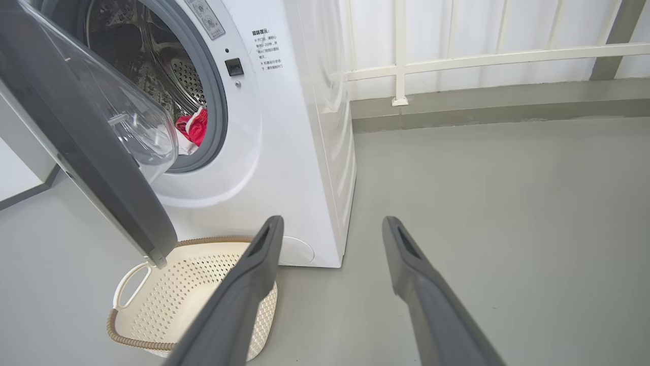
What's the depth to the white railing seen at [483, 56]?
About 111.0 centimetres from the camera.
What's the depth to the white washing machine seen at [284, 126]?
About 39.3 centimetres from the camera.
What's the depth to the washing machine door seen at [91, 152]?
About 19.7 centimetres from the camera.
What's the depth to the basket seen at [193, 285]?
About 66.3 centimetres from the camera.
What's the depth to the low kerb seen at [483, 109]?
About 108.8 centimetres from the camera.
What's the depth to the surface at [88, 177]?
About 20.2 centimetres from the camera.
